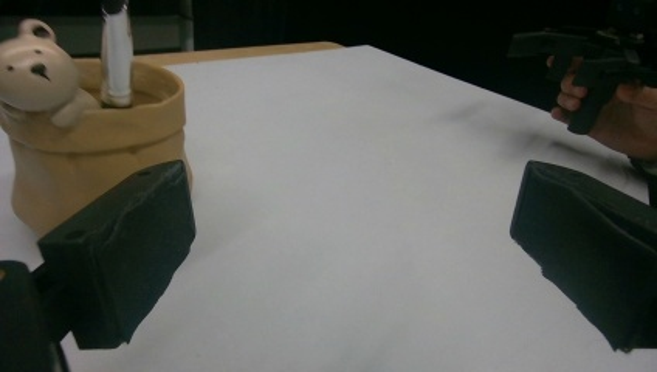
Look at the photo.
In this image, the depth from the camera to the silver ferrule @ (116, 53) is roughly 133mm.
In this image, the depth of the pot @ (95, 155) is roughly 149mm.
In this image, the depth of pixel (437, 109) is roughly 470mm.
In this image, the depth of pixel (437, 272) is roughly 212mm.
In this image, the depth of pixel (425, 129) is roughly 402mm.
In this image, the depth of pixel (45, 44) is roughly 127mm.
